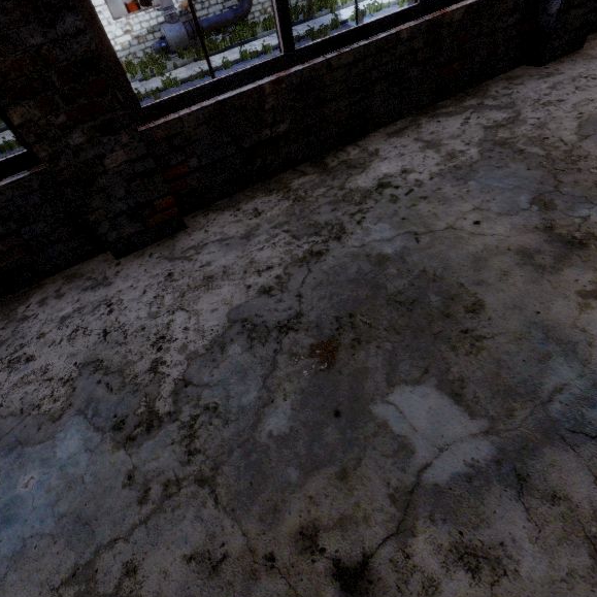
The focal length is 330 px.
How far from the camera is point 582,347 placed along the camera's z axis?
1.41m

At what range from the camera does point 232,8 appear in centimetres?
1688

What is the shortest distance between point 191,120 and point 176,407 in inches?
80.0

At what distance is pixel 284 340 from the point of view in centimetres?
171

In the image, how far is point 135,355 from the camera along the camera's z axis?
1.82 meters

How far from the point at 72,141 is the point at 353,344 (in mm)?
2057

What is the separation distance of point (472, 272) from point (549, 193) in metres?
0.88

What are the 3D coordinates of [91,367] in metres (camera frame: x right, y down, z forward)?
(-1.18, 0.39, 1.81)

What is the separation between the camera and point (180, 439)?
143 centimetres

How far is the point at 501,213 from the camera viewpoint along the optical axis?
82.3 inches

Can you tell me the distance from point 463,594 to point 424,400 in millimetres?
609

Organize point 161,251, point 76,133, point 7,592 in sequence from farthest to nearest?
point 161,251 > point 76,133 > point 7,592

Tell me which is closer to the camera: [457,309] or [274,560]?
[274,560]

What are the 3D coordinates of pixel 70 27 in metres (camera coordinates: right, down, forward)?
(-1.19, -1.41, 1.73)

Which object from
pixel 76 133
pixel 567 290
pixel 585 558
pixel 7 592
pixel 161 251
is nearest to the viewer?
pixel 585 558

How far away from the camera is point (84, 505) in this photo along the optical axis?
130 cm

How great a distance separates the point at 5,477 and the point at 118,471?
1.89 ft

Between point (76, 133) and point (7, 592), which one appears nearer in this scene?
point (7, 592)

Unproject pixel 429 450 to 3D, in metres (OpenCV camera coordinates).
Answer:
(0.49, 0.57, 1.24)

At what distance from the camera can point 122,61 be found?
16744 mm

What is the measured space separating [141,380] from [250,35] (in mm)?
18298

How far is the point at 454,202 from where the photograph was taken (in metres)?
2.25

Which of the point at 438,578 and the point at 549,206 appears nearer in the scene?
the point at 438,578
